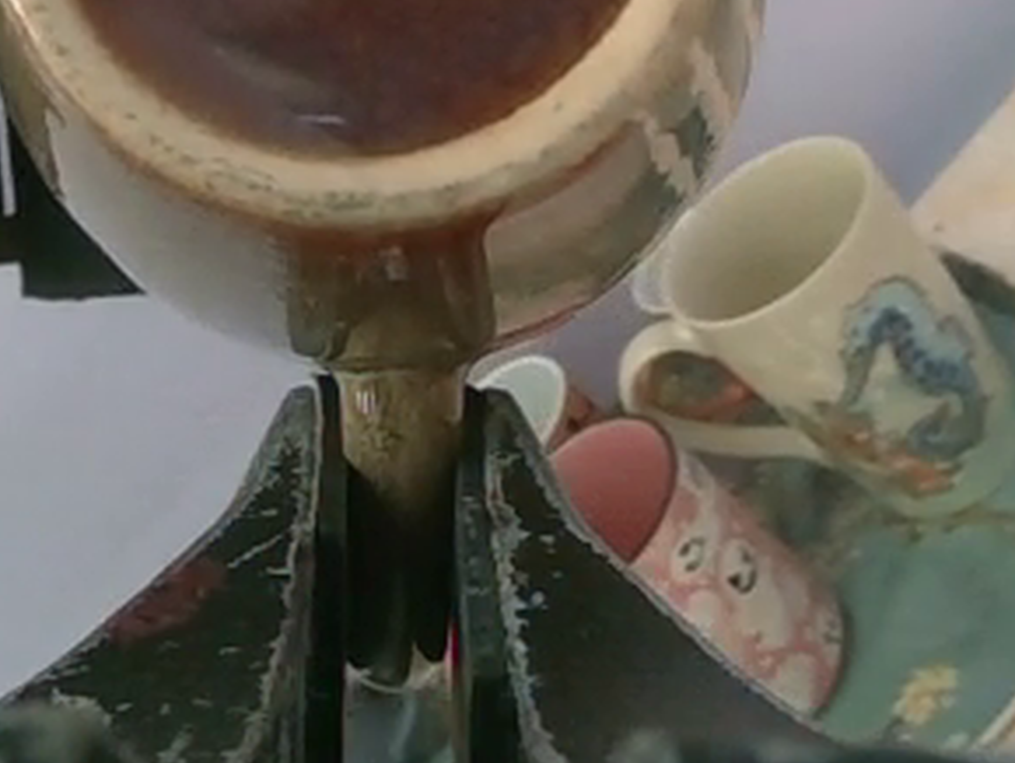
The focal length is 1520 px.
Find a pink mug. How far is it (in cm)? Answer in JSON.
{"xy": [733, 579], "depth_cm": 54.4}
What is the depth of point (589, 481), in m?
0.58
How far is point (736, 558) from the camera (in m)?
0.55
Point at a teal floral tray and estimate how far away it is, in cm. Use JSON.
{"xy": [978, 589], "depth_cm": 56.4}
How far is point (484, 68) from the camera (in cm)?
9.6
